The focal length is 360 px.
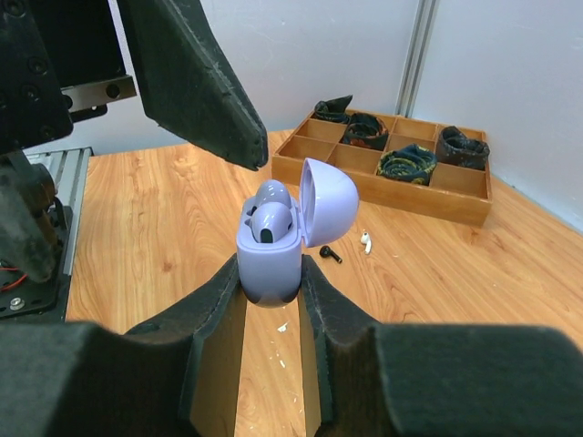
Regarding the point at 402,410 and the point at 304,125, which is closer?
the point at 402,410

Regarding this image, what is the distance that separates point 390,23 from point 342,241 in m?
0.54

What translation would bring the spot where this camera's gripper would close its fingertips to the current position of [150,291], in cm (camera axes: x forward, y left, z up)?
(27.4, 15.9, -7.1)

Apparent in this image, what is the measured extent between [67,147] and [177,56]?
706mm

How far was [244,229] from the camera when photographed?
111 mm

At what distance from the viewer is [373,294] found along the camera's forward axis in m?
0.43

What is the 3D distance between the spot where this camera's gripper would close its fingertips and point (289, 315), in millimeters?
269

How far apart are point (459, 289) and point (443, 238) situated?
0.10 meters

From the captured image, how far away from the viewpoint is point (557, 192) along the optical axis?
58.5 cm

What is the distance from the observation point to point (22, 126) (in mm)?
125

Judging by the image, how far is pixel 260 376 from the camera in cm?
34.4

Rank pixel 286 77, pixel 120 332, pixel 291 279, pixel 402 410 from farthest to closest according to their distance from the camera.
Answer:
pixel 286 77 > pixel 120 332 > pixel 291 279 > pixel 402 410

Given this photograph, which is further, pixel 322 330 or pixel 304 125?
pixel 304 125

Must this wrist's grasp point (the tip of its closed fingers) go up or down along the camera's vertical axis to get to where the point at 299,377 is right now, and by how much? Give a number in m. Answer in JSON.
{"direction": "down", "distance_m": 0.138}

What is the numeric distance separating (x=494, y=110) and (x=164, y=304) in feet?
2.19

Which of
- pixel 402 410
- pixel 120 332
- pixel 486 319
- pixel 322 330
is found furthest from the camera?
pixel 486 319

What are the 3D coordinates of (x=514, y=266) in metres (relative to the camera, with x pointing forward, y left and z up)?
(0.472, -0.303, -0.067)

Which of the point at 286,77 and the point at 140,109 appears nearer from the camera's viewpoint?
the point at 140,109

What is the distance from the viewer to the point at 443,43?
2.465 ft

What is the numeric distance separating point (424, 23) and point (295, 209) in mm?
825

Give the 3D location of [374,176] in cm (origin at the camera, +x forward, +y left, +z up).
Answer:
(55.1, -13.4, 6.2)

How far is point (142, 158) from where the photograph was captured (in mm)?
674

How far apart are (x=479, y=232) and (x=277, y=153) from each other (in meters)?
0.34

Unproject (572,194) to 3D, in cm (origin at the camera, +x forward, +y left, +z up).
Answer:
(56.2, -45.5, 3.5)

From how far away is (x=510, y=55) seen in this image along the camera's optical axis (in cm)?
61.4

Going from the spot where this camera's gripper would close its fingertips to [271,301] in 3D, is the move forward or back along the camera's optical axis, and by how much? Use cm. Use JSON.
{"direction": "back", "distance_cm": 3.8}

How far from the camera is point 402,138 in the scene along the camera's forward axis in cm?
67.1
